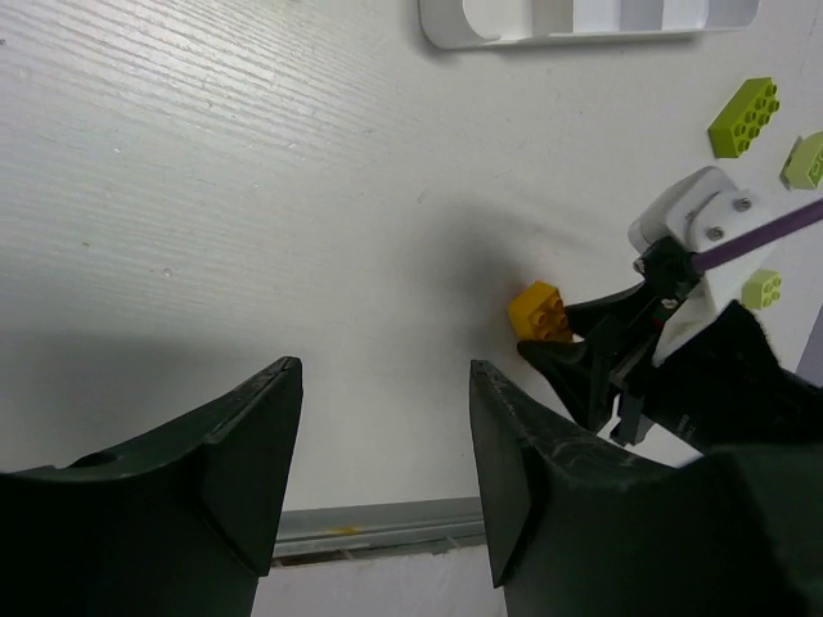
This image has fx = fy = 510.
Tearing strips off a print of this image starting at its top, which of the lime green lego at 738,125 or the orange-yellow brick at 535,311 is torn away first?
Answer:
the lime green lego
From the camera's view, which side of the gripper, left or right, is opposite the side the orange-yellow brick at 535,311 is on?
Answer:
left
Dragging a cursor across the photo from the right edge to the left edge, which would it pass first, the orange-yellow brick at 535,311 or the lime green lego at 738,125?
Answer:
the lime green lego
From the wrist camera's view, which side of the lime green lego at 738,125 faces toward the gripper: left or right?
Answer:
left
